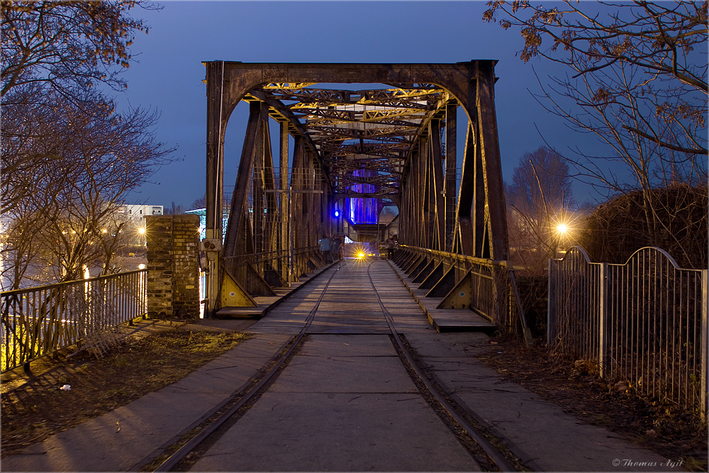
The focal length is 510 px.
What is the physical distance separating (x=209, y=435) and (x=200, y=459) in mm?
536

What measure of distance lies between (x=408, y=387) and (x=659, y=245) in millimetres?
4002

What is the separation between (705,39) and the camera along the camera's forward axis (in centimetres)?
520

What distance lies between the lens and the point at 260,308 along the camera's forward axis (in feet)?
39.5

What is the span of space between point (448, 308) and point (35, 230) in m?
8.47

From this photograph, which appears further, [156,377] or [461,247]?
[461,247]

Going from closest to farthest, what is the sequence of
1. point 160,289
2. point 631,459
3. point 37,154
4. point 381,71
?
point 631,459 → point 37,154 → point 160,289 → point 381,71

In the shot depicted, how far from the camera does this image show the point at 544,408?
16.8 ft

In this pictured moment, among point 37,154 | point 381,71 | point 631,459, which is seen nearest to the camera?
point 631,459

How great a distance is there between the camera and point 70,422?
4688 millimetres

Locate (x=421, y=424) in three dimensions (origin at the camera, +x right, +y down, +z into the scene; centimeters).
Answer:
(61, 170, 457)

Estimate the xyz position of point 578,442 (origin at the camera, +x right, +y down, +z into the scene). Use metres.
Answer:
(1.83, 1.69, 4.15)

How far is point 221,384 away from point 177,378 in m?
0.70

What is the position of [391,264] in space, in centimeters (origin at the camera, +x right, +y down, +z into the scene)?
(277, 210, 3841)

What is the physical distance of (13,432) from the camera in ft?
14.5

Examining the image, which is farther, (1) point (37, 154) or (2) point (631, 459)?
(1) point (37, 154)

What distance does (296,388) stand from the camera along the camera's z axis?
19.3ft

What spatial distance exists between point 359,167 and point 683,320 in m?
37.2

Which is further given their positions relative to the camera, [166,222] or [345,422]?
[166,222]

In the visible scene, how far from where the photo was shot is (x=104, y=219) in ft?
37.4

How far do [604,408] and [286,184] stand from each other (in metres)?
16.2

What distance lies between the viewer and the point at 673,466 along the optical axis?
367 cm

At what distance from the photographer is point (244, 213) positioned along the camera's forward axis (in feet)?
44.5
